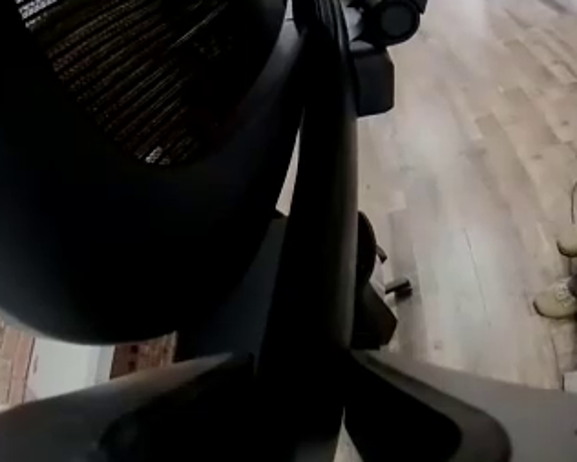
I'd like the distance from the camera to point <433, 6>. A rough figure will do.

1.6 m.

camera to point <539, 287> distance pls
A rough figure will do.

0.7 m.

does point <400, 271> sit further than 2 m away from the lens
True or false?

False.

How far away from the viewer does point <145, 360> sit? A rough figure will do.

1.3 m.

